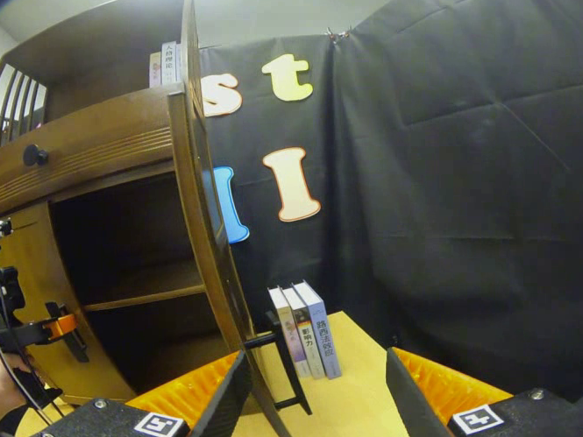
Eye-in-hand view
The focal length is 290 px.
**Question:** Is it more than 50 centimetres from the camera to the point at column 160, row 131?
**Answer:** Nope.

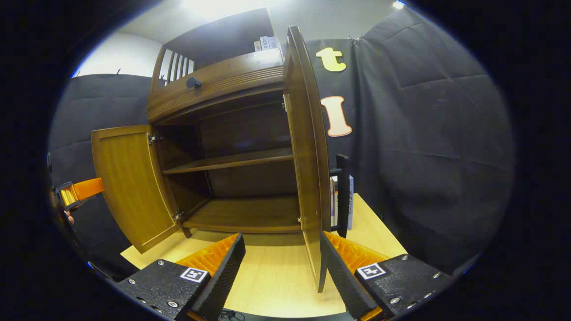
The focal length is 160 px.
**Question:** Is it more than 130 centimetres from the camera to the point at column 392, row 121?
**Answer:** Nope.

